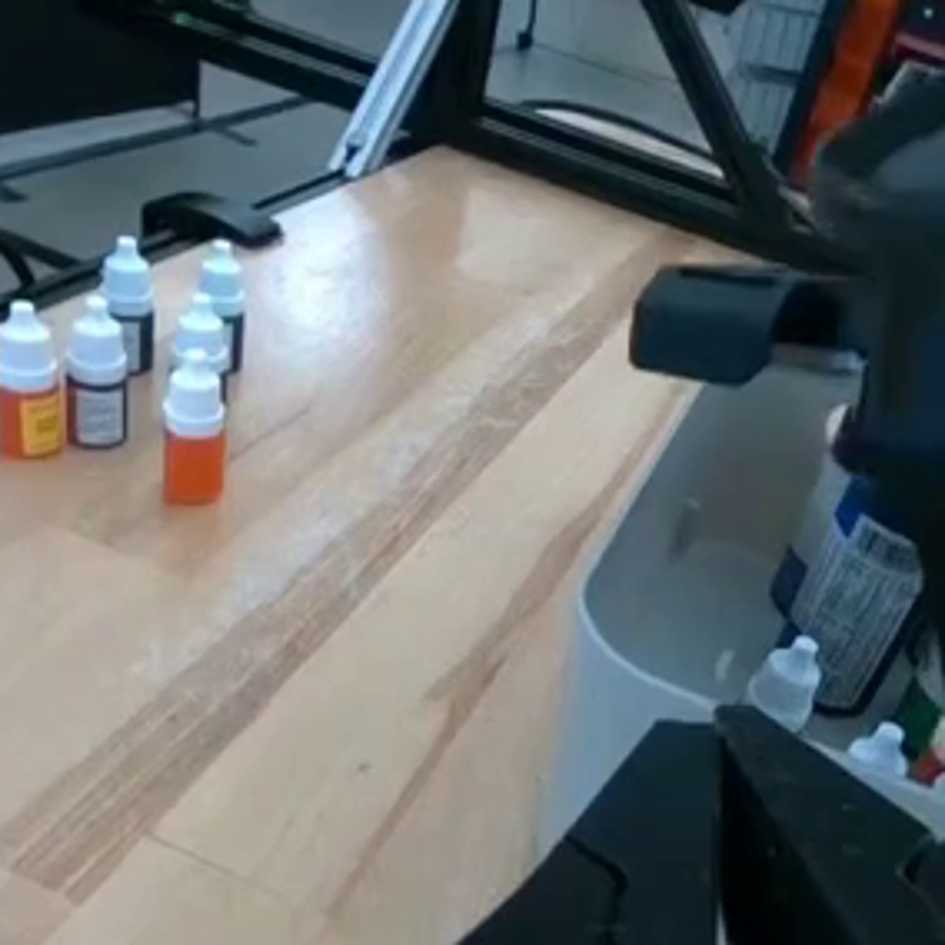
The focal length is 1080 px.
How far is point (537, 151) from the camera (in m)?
0.689
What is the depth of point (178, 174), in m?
2.684
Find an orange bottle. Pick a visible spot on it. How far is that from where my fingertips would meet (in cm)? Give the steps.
Where the fingertips would meet: at (712, 744), depth ≈ 10.9 cm
Orange bottle: at (191, 390), depth ≈ 32.4 cm
Ahead = object depth - fingertip depth = 32.4 - 10.9 = 21.5 cm
Right of the fingertips ≈ -13.6 cm
Down from the fingertips ≈ -7.0 cm
Total distance = √(ahead² + right² + down²) = √(21.5² + (-13.6)² + (-7.0)²) = 26.4 cm
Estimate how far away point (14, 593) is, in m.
0.291
